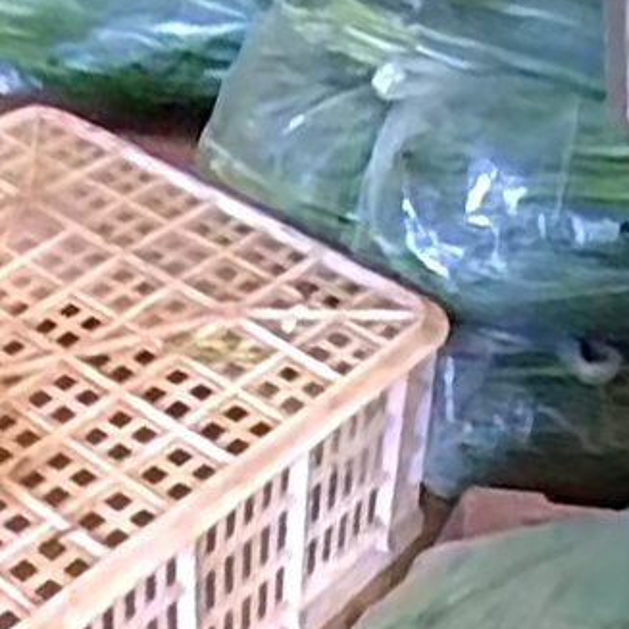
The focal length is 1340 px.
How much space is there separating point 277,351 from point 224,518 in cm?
12.6

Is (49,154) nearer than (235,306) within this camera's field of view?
No

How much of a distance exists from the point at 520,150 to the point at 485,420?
0.172m

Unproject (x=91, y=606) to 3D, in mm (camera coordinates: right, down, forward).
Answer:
(-111, 146, 662)

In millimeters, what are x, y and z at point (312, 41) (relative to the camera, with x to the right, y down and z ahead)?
(-2, -192, 950)

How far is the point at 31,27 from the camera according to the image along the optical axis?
1.344 m

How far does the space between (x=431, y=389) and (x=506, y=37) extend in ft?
0.741

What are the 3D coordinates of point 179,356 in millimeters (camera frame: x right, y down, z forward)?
(-80, 25, 799)

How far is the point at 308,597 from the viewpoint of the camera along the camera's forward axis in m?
0.857

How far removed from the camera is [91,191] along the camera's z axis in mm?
942

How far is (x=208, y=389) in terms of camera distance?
0.781 meters

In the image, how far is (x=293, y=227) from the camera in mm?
905

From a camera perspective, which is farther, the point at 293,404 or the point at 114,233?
the point at 114,233

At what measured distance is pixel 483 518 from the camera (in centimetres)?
75.9

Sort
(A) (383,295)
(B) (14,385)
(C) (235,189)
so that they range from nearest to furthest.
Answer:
(B) (14,385), (A) (383,295), (C) (235,189)

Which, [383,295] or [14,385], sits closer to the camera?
[14,385]

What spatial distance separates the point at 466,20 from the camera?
843mm

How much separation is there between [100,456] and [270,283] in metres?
0.181

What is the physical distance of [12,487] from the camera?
0.705 metres

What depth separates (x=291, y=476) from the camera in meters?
0.779

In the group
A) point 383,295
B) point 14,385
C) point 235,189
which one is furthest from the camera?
point 235,189

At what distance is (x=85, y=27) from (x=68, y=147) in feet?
1.349
